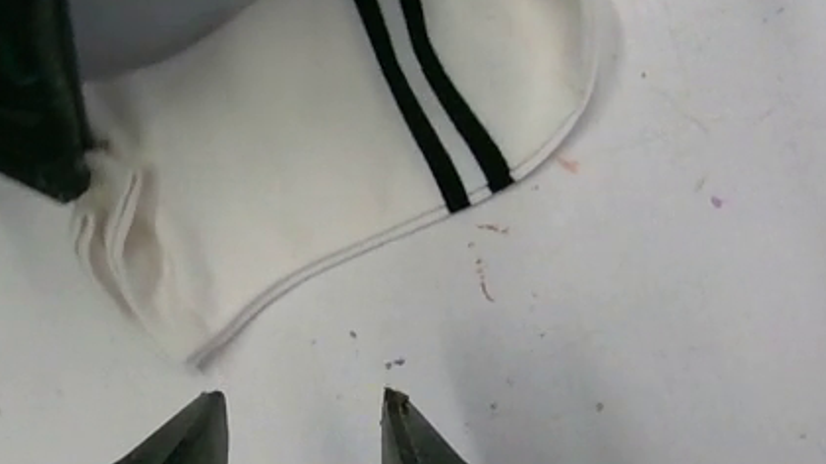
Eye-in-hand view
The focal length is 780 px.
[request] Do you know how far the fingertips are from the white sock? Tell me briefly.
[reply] approx 11.4 cm
